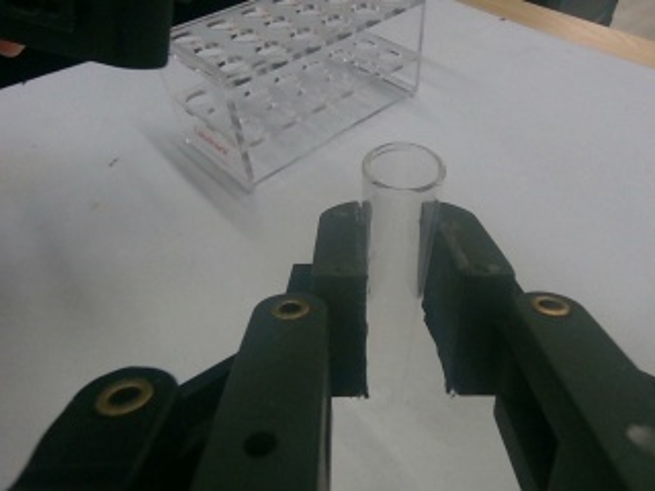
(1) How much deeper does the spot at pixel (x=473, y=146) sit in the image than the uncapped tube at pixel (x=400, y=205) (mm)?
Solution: roughly 207 mm
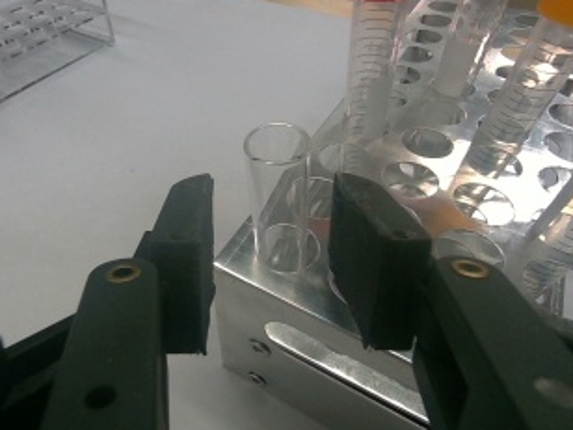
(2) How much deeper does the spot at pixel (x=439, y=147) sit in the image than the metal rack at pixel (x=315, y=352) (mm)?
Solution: roughly 36 mm
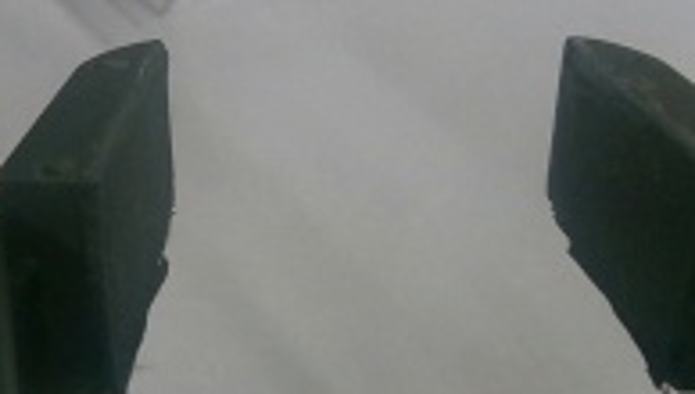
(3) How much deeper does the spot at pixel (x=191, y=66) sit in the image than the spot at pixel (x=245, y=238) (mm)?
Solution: roughly 32 mm
